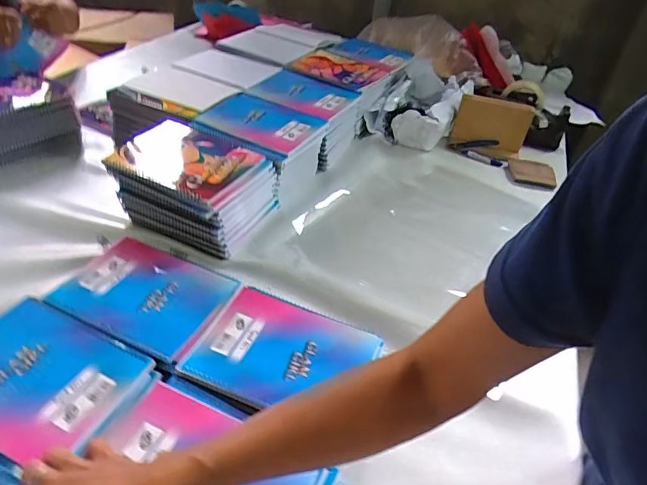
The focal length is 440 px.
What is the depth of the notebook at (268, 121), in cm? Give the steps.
Edge pixels: (206, 109), (320, 148)
Real span ≈ 21.9 cm
Apparent span = sqrt((320 - 206)^2 + (148 - 109)^2) = 120 px
Distance from the camera = focal length * real span / apparent span = 440 * 21.9 / 120 = 80.3 cm
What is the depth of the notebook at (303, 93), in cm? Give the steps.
Edge pixels: (258, 83), (356, 114)
Real span ≈ 21.4 cm
Apparent span = sqrt((356 - 258)^2 + (114 - 83)^2) = 103 px
Distance from the camera = focal length * real span / apparent span = 440 * 21.4 / 103 = 91.4 cm
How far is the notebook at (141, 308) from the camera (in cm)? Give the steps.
Edge pixels: (45, 299), (239, 283)
Real span ≈ 25.9 cm
Apparent span = sqrt((239 - 45)^2 + (299 - 283)^2) = 195 px
Distance from the camera = focal length * real span / apparent span = 440 * 25.9 / 195 = 58.4 cm
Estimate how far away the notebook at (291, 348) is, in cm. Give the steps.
Edge pixels: (176, 369), (382, 342)
Real span ≈ 25.0 cm
Apparent span = sqrt((382 - 176)^2 + (369 - 342)^2) = 208 px
Distance from the camera = focal length * real span / apparent span = 440 * 25.0 / 208 = 52.9 cm
